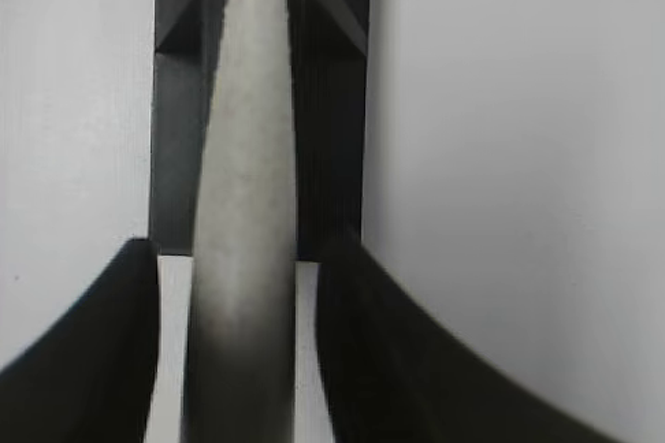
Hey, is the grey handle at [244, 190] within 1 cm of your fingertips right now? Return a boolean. false
